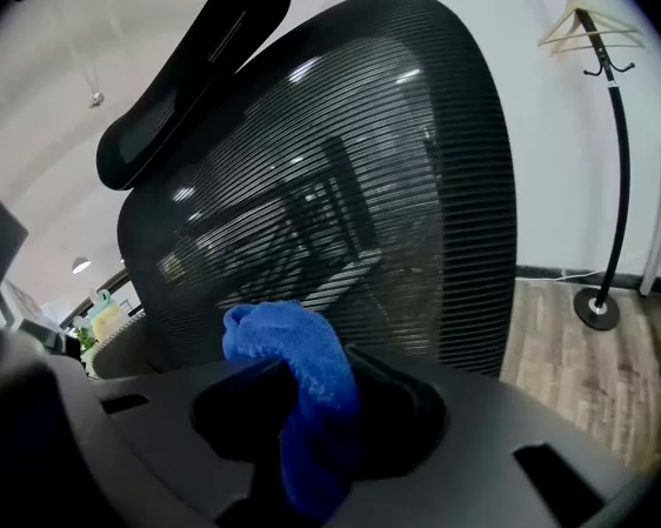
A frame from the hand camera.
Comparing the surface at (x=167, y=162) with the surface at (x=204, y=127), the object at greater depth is the surface at (x=167, y=162).
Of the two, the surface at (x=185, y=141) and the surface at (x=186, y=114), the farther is the surface at (x=185, y=141).
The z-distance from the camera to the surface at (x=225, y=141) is 14.2 centimeters.
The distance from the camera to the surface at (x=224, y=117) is 13.0 centimeters.
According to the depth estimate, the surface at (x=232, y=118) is 13.0 centimeters from the camera.
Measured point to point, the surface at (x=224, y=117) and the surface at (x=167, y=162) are 10.7 centimeters apart.
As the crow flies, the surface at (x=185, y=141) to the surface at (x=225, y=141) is 6.4 centimeters.
